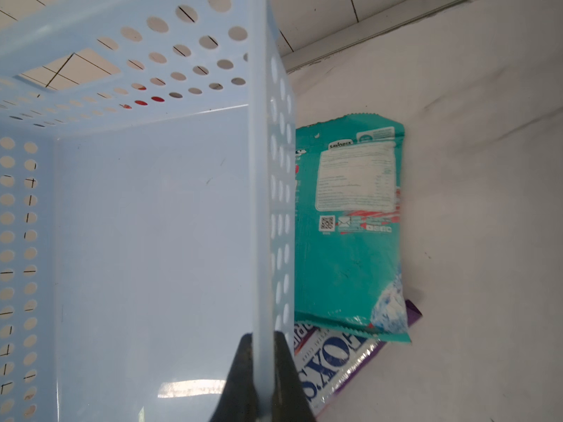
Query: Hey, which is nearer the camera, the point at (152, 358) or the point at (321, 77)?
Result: The point at (152, 358).
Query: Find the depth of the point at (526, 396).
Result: Around 0.150 m.
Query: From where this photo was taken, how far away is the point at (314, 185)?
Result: Around 0.234 m.
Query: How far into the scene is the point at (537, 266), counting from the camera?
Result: Around 0.154 m.
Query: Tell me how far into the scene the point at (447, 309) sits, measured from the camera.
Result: Around 0.172 m.
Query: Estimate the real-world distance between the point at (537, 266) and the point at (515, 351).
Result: Around 0.049 m.
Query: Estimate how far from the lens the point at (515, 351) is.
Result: Around 0.154 m.
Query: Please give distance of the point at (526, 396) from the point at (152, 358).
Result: Around 0.228 m.
